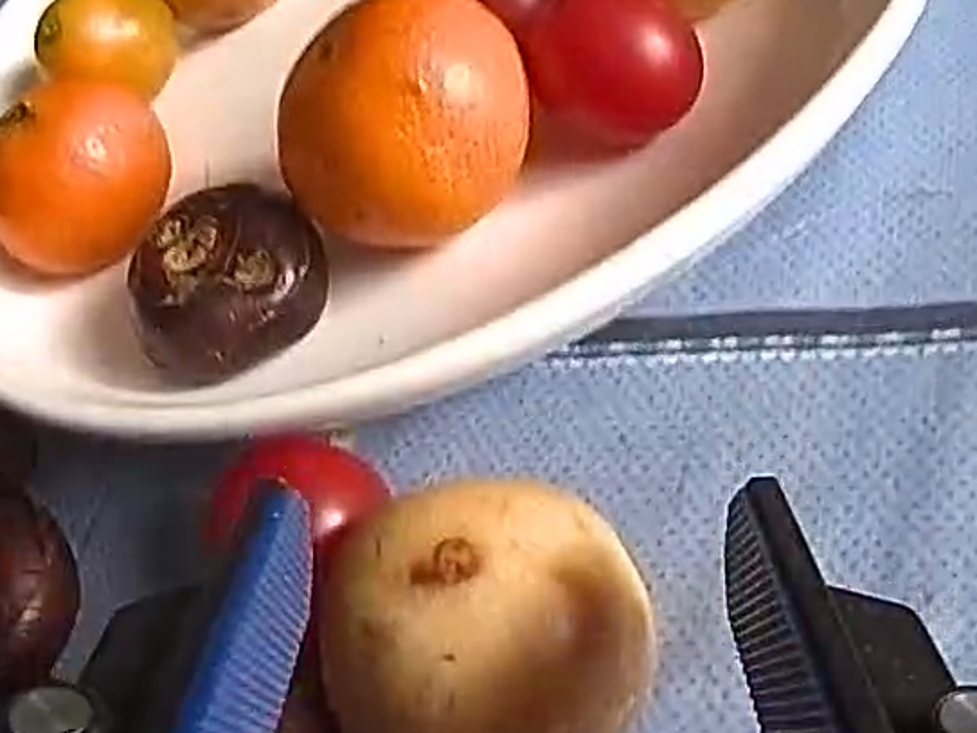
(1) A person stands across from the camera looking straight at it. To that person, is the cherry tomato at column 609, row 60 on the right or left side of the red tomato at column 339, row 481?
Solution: Left
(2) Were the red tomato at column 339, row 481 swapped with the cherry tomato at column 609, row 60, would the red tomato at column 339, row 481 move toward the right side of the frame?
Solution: Yes
